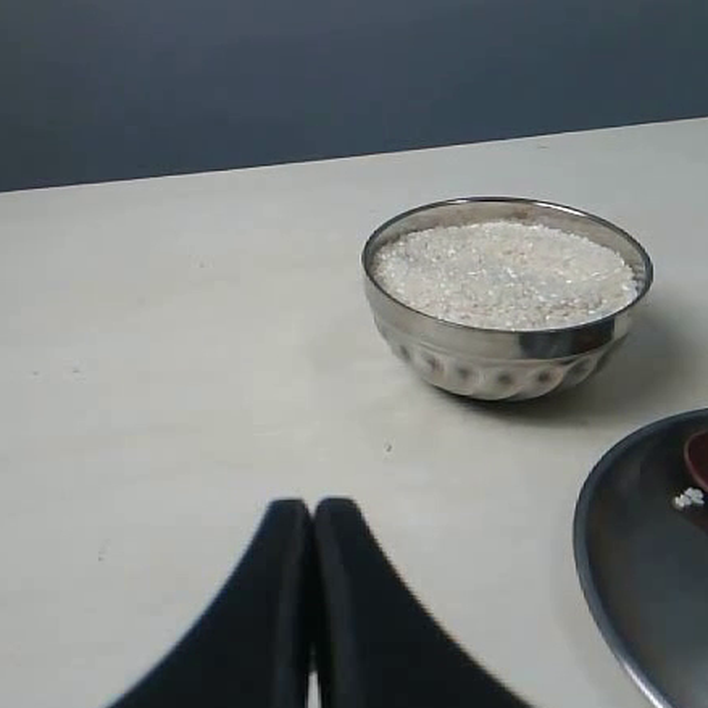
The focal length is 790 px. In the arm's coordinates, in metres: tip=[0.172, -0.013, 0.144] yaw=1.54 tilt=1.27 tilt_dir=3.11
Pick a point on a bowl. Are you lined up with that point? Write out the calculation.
Bowl: at (507, 297)
Where the gripper would land, going straight down: below the picture
Offset right in the picture ≈ 0.093 m
Offset up in the picture ≈ 0.234 m
Picture right, in the arm's axes = (cos(yaw), sin(yaw)) = (cos(1.54), sin(1.54)) = (0.031, 1.000)
Picture up, in the arm's axes = (-sin(yaw), cos(yaw)) = (-1.000, 0.031)
Move = offset right × picture right + offset up × picture up = 0.093 × (0.031, 1.000) + 0.234 × (-1.000, 0.031) = (-0.231, 0.100) m
New position = tip + move = (0.172, -0.013) + (-0.231, 0.100) = (-0.059, 0.087) m
Length of the move = √((-0.231)² + 0.100²) = 0.252 m
Lined up (within 0.02 m)? 0.252 ≥ 0.02, so no
